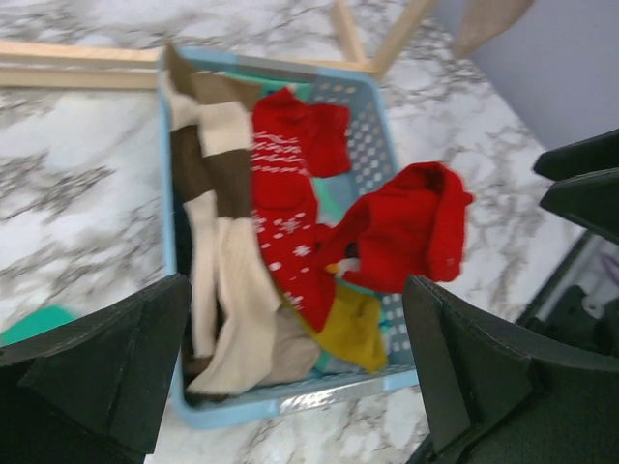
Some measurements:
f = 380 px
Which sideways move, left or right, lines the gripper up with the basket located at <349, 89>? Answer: Right
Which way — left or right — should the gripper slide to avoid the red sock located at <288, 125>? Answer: Right
